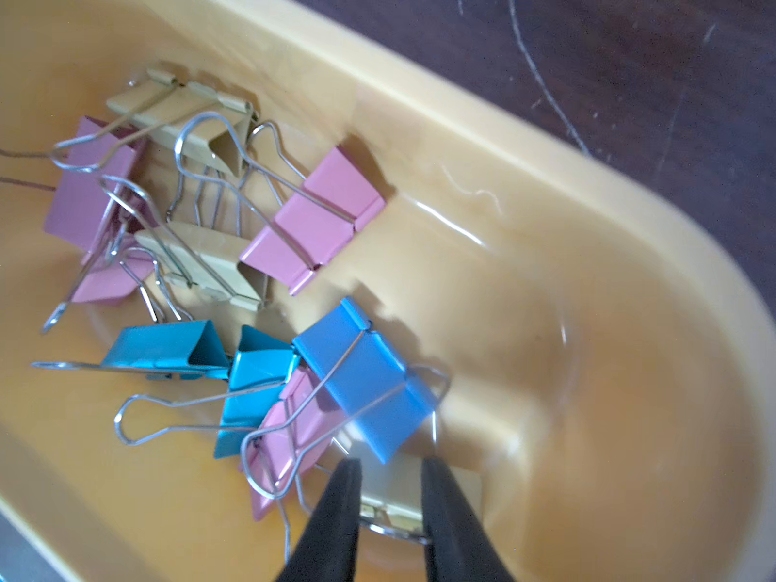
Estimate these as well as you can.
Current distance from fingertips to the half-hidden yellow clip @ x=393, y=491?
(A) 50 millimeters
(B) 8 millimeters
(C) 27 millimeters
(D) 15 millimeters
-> (C) 27 millimeters
